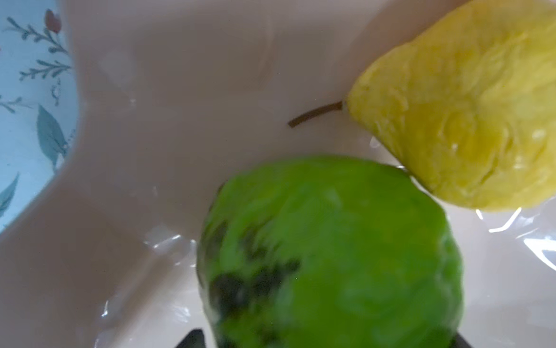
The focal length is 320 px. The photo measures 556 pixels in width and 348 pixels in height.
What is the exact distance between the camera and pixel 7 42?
0.439 ft

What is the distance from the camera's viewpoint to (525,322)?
0.130m

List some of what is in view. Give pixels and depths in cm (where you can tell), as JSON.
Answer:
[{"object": "yellow lemon", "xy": [490, 100], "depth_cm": 7.4}, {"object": "bumpy green ball", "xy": [331, 288]}]

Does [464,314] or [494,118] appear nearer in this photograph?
[494,118]

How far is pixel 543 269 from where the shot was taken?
122 mm

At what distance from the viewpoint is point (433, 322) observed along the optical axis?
0.075 meters

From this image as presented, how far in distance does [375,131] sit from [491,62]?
0.036 meters

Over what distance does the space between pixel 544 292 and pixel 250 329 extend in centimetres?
13.0

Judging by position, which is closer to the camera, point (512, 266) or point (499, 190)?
point (499, 190)

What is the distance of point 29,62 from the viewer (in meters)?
0.135

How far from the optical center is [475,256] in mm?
130

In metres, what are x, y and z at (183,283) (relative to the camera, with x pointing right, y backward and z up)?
(-0.041, -0.153, -0.046)

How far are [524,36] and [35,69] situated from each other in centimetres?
16.6

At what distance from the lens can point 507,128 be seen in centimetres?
7.3

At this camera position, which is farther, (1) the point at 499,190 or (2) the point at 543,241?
(2) the point at 543,241

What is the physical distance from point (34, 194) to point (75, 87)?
47 millimetres

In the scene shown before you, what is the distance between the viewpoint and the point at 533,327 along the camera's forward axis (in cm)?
12.9

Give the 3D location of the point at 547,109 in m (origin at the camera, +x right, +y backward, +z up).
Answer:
(0.067, -0.071, 0.015)
